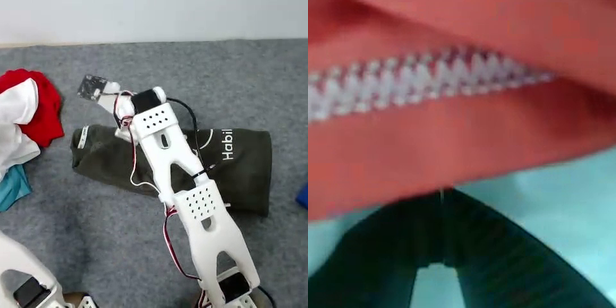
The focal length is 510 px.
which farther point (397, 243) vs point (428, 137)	Point (397, 243).
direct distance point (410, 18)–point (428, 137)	0.6 inches.
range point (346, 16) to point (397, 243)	2.2 inches.
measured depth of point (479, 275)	3.9 inches.
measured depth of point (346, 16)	2.6 inches.
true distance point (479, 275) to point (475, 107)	1.8 inches.
